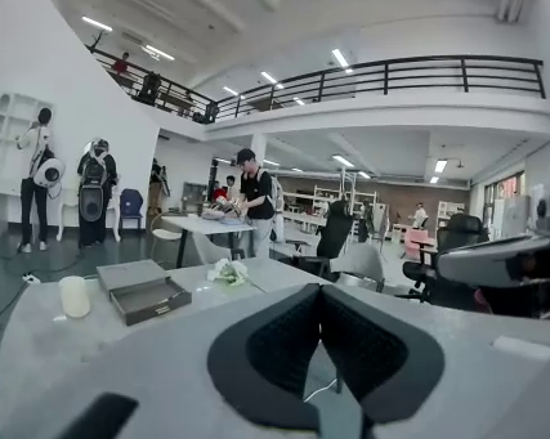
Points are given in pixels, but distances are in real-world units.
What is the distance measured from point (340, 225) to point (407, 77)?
283.8 cm

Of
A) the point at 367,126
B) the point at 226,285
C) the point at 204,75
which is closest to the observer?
the point at 226,285

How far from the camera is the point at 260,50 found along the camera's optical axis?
4333 millimetres

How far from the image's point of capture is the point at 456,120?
165.6 cm

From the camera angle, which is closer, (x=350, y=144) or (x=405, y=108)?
(x=405, y=108)

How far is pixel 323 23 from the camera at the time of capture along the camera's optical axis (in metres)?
3.059

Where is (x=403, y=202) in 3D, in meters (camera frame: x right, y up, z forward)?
(4.690, 0.512, 6.105)

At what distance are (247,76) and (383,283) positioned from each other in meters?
8.287

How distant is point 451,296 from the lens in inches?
49.58

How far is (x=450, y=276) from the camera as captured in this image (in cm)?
12.8

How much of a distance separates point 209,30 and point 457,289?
852.6 cm

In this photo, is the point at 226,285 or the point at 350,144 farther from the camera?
the point at 350,144

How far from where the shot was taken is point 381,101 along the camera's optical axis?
224.9 cm

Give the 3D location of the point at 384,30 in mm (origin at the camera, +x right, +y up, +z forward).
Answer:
(2024, 3803, 2366)

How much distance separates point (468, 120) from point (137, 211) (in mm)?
5420

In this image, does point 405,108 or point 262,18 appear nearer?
point 405,108

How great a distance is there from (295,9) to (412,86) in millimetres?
4065

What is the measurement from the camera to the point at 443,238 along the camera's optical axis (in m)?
1.466

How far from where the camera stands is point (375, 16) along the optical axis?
2.325 meters

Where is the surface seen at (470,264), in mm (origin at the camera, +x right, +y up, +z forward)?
(155, -44, 109)

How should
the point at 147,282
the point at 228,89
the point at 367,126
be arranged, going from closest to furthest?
the point at 147,282 → the point at 367,126 → the point at 228,89

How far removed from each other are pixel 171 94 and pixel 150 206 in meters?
3.362

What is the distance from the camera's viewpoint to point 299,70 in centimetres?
564.9
